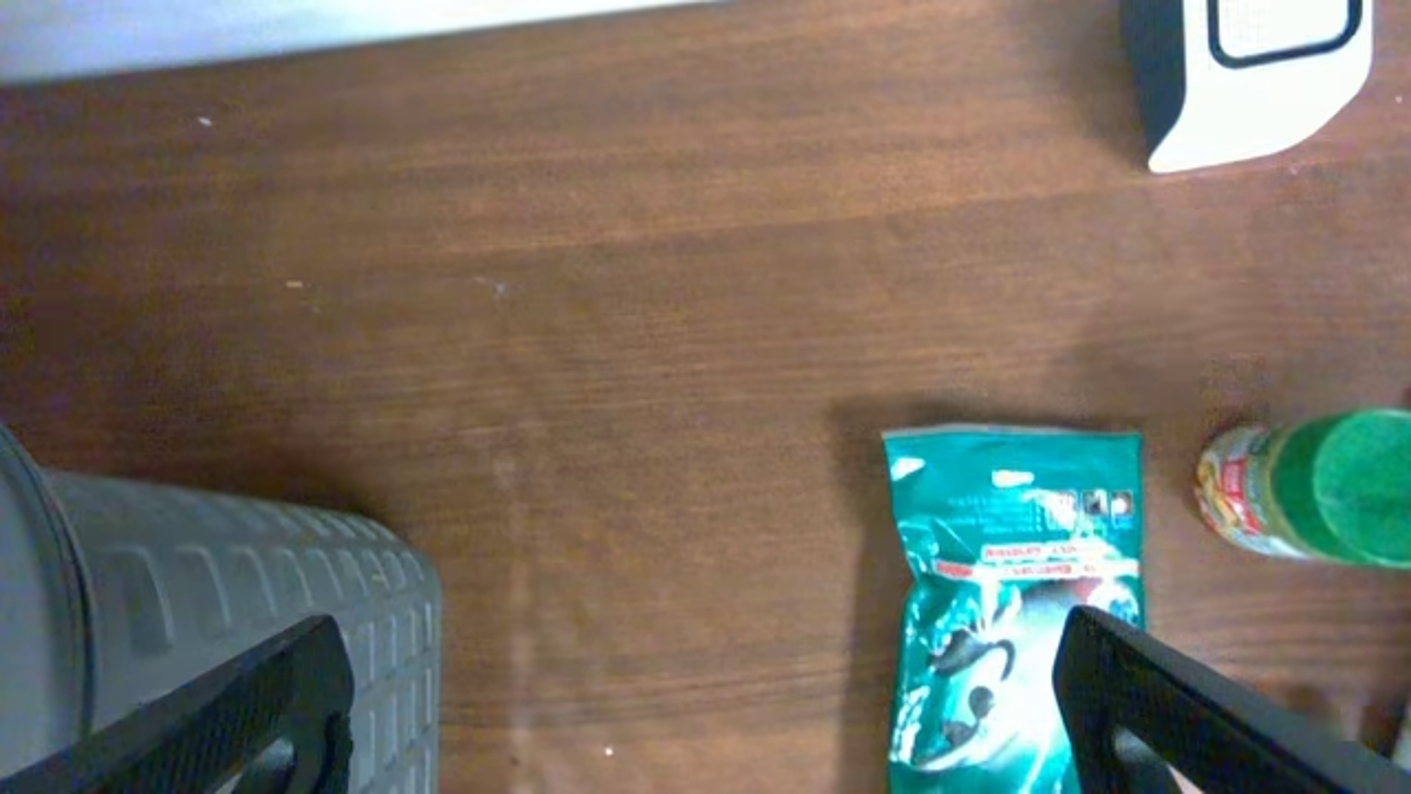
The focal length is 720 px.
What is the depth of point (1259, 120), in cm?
36.7
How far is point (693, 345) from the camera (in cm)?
40.7
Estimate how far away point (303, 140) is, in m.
0.437
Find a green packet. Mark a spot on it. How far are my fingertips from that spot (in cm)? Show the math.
Where the fingertips would meet: pixel (702, 651), depth ~ 9.5 cm
Green packet: pixel (1017, 497), depth ~ 35.1 cm
Ahead = object depth - fingertip depth = 35.1 - 9.5 = 25.6 cm
Right of the fingertips ~ 15.2 cm
Down from the fingertips ~ 1.5 cm
Total distance = sqrt(ahead**2 + right**2 + down**2) = sqrt(25.6**2 + 15.2**2 + 1.5**2) = 29.8 cm
